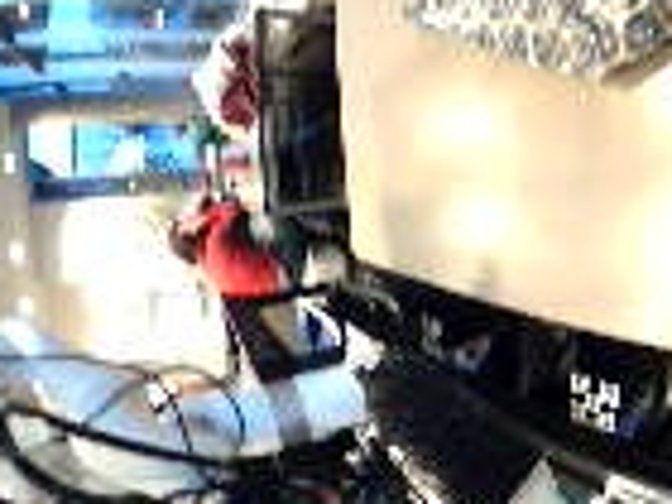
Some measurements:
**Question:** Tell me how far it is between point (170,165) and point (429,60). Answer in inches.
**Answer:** It comes to 250.6 in.

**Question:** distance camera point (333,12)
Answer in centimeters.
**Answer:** Maybe 183.3 cm.

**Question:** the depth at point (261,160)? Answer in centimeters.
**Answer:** 152.1 cm from the camera.

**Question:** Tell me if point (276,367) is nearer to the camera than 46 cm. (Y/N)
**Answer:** N

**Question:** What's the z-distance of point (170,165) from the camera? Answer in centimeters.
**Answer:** Roughly 592.7 cm from the viewpoint.

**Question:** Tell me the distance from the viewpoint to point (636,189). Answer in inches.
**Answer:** I'd estimate 8.3 in.

